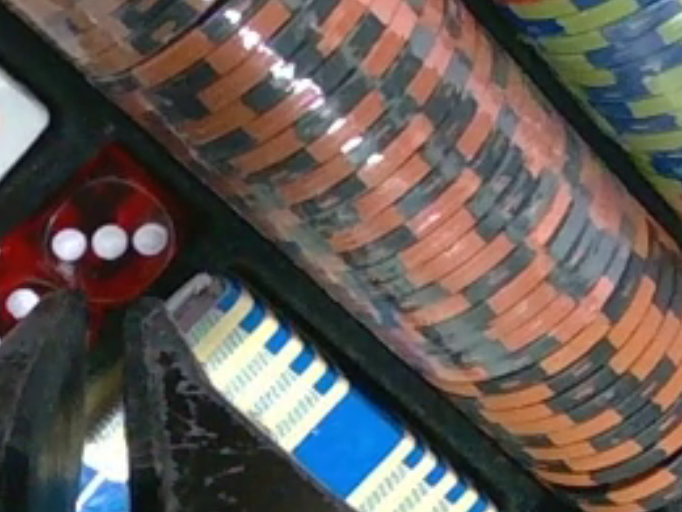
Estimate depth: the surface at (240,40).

~12 centimetres

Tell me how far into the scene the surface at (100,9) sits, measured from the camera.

~12 centimetres

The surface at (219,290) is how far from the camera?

~16 centimetres

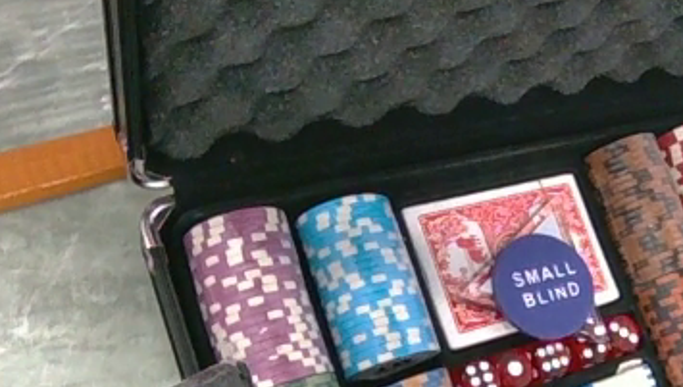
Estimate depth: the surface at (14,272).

~34 centimetres

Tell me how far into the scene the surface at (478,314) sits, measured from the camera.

~35 centimetres

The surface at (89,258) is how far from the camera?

~35 centimetres

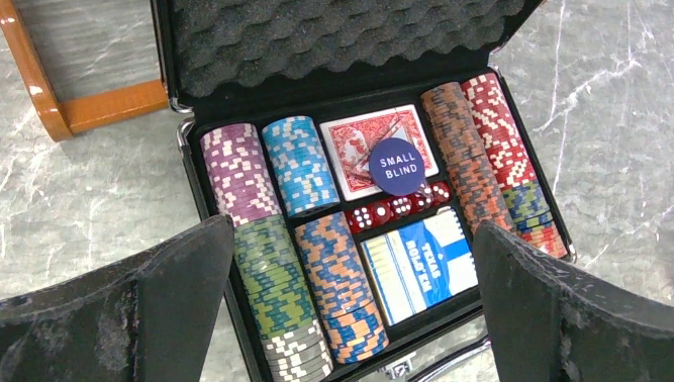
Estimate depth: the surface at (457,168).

~36 centimetres

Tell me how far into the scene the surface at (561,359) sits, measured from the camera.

~8 centimetres

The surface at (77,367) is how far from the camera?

~8 centimetres

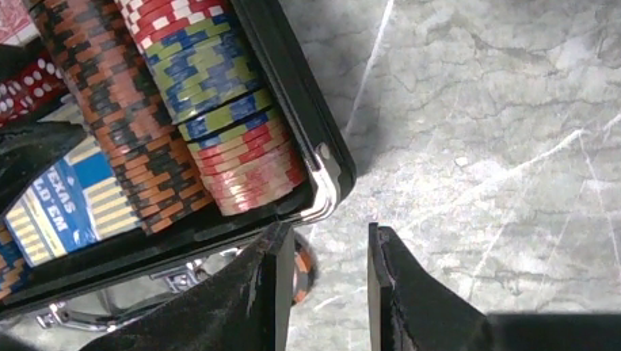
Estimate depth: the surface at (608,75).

~20 centimetres

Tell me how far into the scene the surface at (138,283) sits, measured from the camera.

~34 centimetres

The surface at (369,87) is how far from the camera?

~24 centimetres

